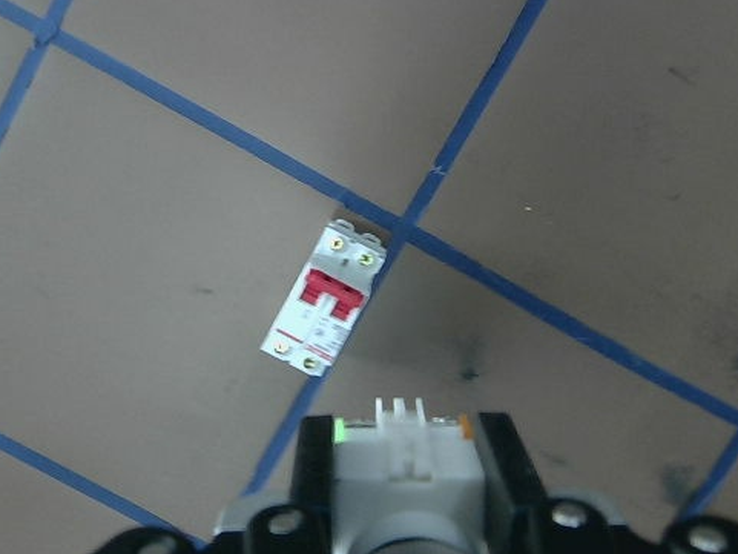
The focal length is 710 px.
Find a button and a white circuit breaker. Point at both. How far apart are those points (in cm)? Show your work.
Button: at (405, 436), depth: about 14.8 cm
White circuit breaker: at (327, 316), depth: about 36.0 cm
Offset in the image plane: about 2.6 cm
Depth offset = 36.0 - 14.8 = 21.2 cm
Straight-line distance = sqrt(offset in the image plane^2 + depth offset^2) = sqrt(2.6^2 + 21.2^2) = 21.4 cm
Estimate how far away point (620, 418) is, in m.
0.430
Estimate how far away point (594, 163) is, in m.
0.413
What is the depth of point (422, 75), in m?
0.409
